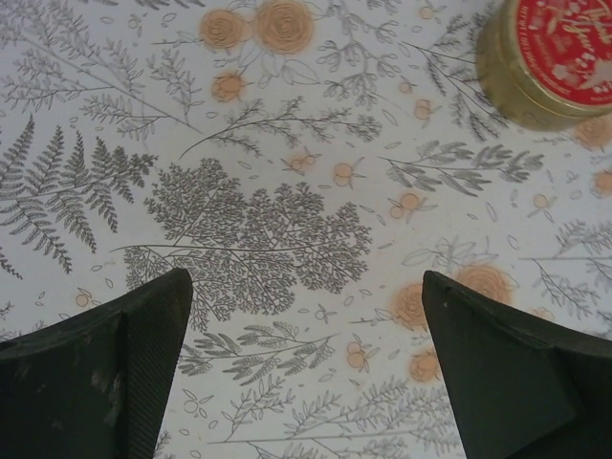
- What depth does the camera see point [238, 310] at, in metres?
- about 0.238 meters
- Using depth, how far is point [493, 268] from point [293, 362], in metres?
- about 0.146 meters
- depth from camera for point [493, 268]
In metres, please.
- about 0.247 meters
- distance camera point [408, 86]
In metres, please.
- about 0.250 meters
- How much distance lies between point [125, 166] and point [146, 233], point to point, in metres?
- about 0.045 meters
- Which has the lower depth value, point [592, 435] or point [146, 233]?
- point [592, 435]
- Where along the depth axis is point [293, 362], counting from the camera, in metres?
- about 0.238 meters
